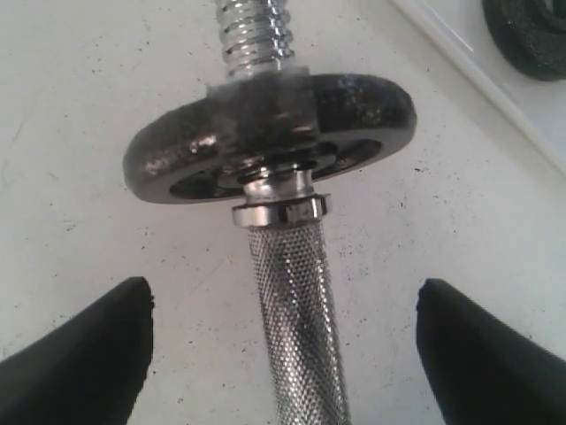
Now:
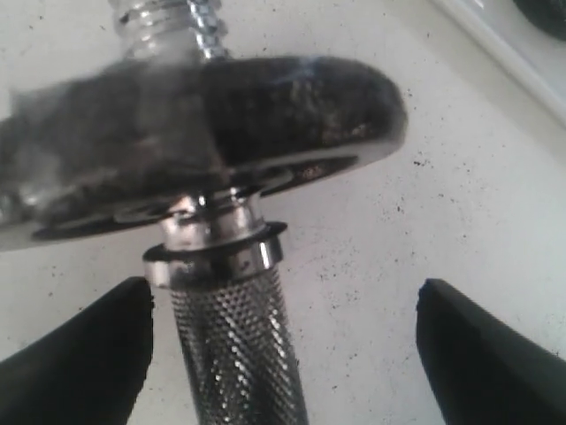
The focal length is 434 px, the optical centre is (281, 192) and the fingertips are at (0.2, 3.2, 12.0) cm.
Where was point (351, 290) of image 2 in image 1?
[363, 267]
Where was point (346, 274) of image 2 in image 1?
[359, 254]
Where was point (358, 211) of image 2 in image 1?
[370, 203]
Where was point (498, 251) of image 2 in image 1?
[481, 245]
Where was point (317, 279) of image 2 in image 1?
[337, 255]
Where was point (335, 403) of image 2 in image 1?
[348, 357]
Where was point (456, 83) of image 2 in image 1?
[450, 109]
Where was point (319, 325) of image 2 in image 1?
[338, 292]
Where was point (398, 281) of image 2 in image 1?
[400, 263]
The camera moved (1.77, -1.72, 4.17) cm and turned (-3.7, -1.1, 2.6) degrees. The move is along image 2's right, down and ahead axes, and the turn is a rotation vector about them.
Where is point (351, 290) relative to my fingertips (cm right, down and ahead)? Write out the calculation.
Match in image 1: (363, 267)
Lens distortion: small
Without the rotation = (363, 267) rotated by (3.7, 1.1, -2.6) degrees = (374, 235)
Shift in y = 235 - 290 = -55 px
Pixels from centre = 235 - 192 = 43 px
Depth = (focal length * move down - pixels from centre * move ahead) / shift = (434 * (-1.72) - 43 * 4.17) / (-55) = (-746.48 - 179.31) / (-55) = -925.79 / (-55) = 16.8 cm
Right of the camera = (x - centre x) * depth / focal length = (351 - 281) * 16.8 / 434 = 2.7 cm
Down from the camera = (y - centre y) * depth / focal length = (290 - 192) * 16.8 / 434 = 3.8 cm
From the fingertips = (right, down, depth) - fingertips = (2.7, 3.8, 16.8) - (0.2, 3.2, 12.0) = (2.5, 0.6, 4.8) cm
Between the fingers? no
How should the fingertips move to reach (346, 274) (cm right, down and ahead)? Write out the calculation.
Match in image 1: (359, 254)
Lens distortion: small
Without the rotation = (359, 254) rotated by (3.7, 1.1, -2.6) degrees = (369, 222)
Shift in y = 222 - 274 = -52 px
Pixels from centre = 222 - 192 = 30 px
Depth = (focal length * move down - pixels from centre * move ahead) / shift = (434 * (-1.72) - 30 * 4.17) / (-52) = (-746.48 - 125.1) / (-52) = -871.58 / (-52) = 16.8 cm
Right of the camera = (x - centre x) * depth / focal length = (346 - 281) * 16.8 / 434 = 2.5 cm
Down from the camera = (y - centre y) * depth / focal length = (274 - 192) * 16.8 / 434 = 3.2 cm
From the fingertips = (right, down, depth) - fingertips = (2.5, 3.2, 16.8) - (0.2, 3.2, 12.0) = (2.3, 0.0, 4.8) cm
Between the fingers? no
